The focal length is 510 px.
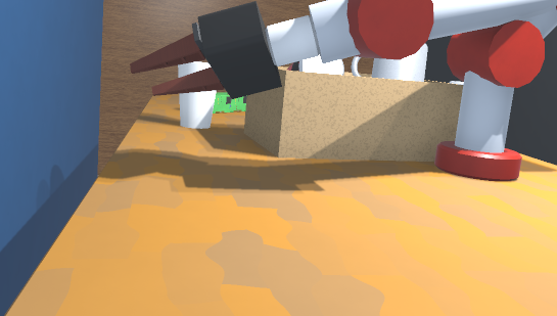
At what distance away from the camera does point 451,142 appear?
75.9 cm

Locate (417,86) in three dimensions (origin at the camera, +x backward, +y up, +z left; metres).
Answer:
(-0.749, 0.106, -0.205)

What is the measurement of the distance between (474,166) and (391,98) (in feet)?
0.491

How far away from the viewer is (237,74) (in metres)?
0.570

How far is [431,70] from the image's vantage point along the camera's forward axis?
1600mm

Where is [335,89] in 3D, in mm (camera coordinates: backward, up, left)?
(-711, 96, -80)

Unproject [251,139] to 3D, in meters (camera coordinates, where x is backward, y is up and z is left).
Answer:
(-0.835, 0.030, 0.043)

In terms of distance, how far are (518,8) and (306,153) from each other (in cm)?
33.0

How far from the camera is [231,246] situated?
37.4 centimetres

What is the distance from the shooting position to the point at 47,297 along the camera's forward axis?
0.920 ft

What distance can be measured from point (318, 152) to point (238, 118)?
15.56 inches

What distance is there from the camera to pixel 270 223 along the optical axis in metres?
0.432

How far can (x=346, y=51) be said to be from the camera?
554mm

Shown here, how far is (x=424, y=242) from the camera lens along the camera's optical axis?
419mm

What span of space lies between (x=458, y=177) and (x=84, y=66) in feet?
3.378

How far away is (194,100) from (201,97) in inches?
0.52

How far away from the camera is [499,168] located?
26.66 inches
